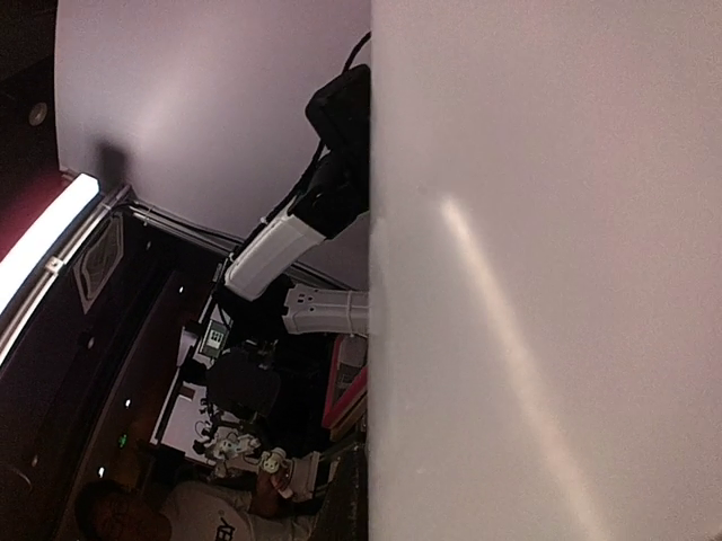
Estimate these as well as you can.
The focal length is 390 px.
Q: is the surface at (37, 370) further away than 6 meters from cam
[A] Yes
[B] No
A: [B]
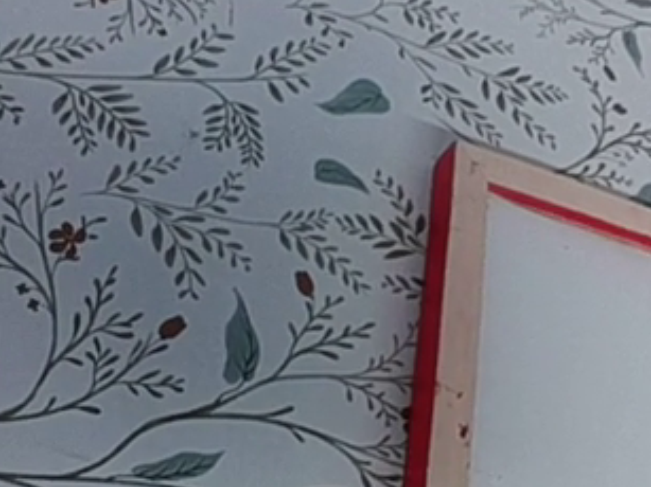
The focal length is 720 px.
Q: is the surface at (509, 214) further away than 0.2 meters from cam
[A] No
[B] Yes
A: [B]
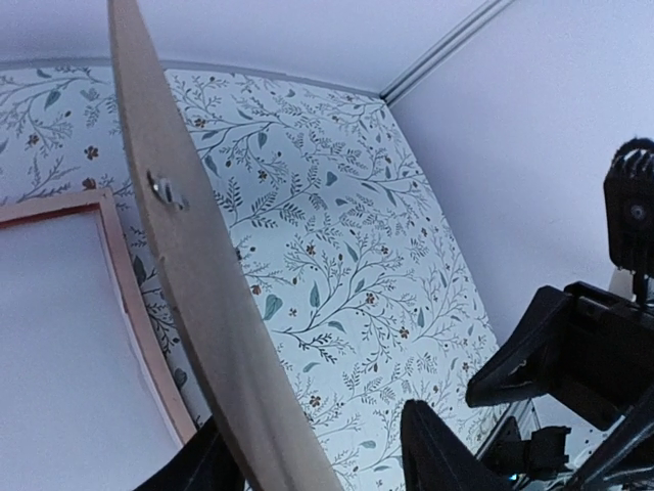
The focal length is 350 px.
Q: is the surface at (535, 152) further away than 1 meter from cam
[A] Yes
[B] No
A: [B]
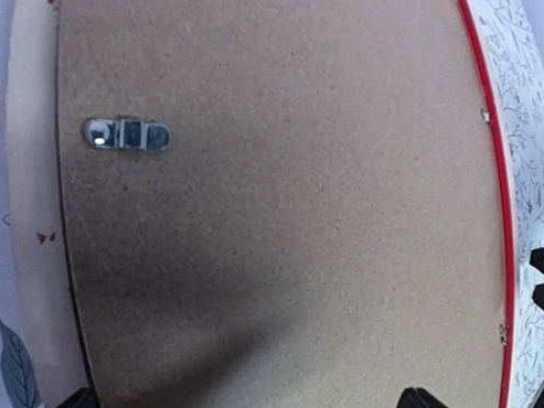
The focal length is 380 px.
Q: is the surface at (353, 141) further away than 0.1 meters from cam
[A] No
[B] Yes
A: [B]
